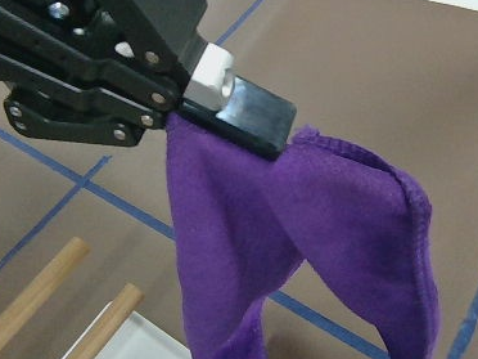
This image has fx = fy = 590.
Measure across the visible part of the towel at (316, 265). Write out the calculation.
Physical span ≈ 11.1 cm
Opposite edges: (177, 252), (432, 276)
Span in the image = √((432 - 177)² + (276 - 252)²) = 256 px
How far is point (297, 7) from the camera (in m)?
0.77
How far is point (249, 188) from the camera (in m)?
0.23
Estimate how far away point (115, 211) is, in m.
0.60
